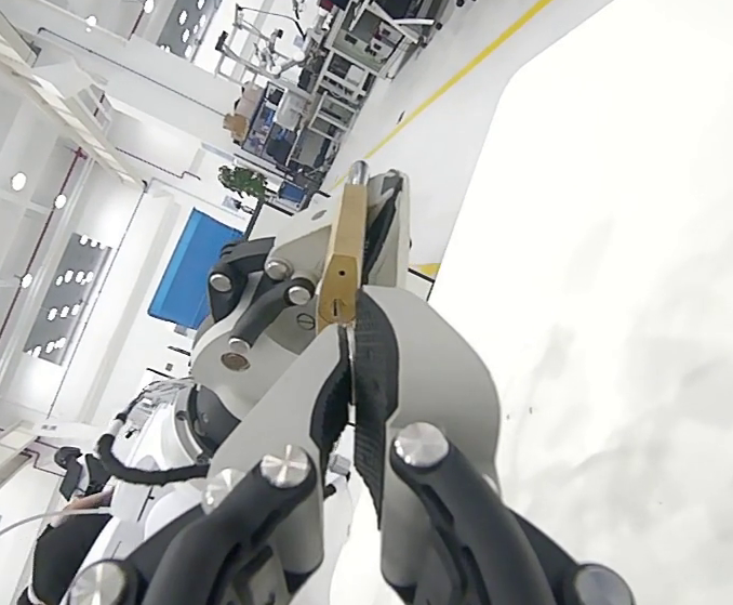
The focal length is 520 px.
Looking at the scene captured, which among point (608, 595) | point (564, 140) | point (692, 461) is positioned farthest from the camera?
point (564, 140)

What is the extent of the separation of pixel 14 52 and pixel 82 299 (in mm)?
2782

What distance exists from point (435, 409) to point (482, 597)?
36 millimetres

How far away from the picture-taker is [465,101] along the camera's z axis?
3004 mm

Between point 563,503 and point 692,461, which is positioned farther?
point 563,503

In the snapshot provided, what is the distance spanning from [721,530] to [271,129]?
550.9cm

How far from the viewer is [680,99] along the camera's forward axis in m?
0.311

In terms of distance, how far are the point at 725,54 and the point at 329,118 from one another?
5.464 meters

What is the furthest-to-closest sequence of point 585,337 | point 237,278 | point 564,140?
1. point 564,140
2. point 585,337
3. point 237,278

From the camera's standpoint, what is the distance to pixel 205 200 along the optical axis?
6002 millimetres

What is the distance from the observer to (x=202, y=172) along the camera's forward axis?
19.601ft

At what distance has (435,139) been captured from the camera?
3252 mm

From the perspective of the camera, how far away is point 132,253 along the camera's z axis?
5.878m

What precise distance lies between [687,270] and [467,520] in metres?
0.243

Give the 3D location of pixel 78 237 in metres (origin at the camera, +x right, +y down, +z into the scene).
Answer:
(-3.244, -0.763, 5.827)

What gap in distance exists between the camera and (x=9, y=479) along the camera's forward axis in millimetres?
5408

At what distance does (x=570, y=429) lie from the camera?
29.8 cm

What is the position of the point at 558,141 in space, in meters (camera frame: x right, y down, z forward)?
(0.156, -0.127, 0.423)

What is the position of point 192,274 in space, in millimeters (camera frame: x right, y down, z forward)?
(-666, -117, 2068)

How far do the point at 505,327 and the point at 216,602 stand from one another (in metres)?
0.358

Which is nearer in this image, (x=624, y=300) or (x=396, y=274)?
(x=396, y=274)

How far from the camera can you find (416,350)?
0.103 m

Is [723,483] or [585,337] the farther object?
[585,337]
